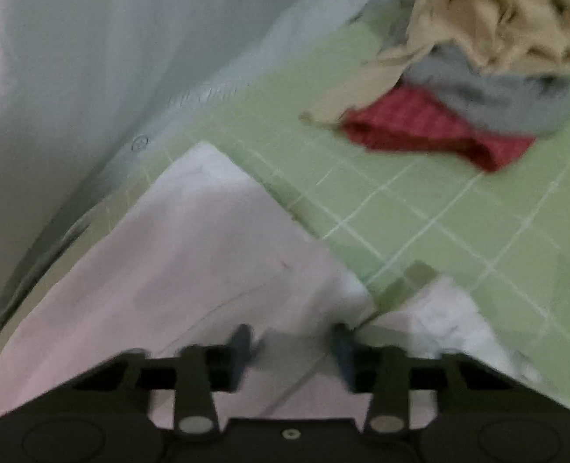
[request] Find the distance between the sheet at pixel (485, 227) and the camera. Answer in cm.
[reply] 15.7 cm.
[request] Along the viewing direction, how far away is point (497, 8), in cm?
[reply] 16.7 cm.
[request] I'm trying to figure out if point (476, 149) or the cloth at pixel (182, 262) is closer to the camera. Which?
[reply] Point (476, 149).
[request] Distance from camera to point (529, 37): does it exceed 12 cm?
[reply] Yes.
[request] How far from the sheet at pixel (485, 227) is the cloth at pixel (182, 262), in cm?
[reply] 21.1 cm.
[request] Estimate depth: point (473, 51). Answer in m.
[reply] 0.205 m.
